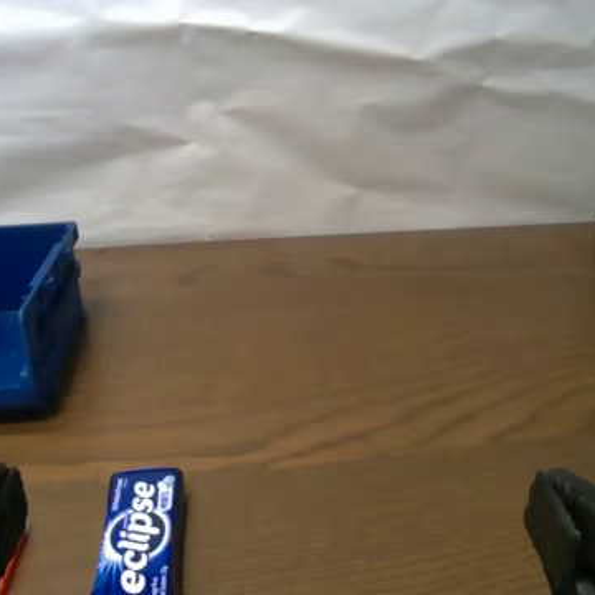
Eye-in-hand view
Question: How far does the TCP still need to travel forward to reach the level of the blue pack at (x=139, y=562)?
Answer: 3.4 inches.

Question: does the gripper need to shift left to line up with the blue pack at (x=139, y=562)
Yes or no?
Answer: Yes.

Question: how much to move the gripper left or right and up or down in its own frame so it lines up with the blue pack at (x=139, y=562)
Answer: 2.6 inches left, then 5.9 inches down.

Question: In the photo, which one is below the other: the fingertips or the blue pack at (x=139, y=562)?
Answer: The blue pack at (x=139, y=562).

